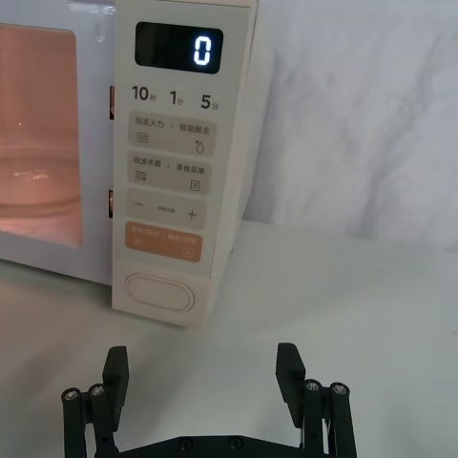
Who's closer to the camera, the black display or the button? black display
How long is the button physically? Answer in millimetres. 56
